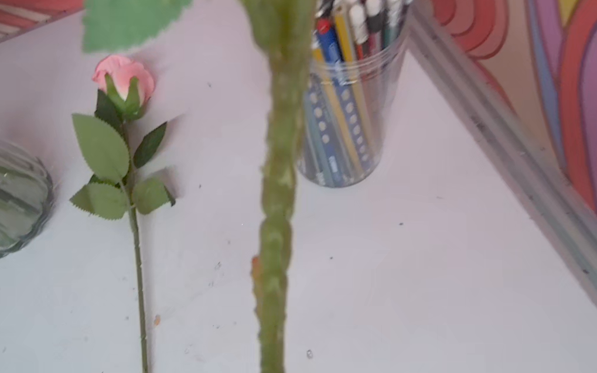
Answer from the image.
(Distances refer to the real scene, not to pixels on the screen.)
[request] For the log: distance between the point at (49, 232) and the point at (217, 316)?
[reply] 18.3 centimetres
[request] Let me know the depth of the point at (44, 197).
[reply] Looks like 35.2 centimetres.
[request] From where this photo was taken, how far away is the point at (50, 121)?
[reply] Around 41.5 centimetres.
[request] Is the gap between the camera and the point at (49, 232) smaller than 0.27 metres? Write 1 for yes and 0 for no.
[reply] 0
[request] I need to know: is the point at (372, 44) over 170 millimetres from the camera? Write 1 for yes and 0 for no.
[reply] 1
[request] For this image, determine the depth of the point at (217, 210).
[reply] About 35.8 centimetres from the camera.
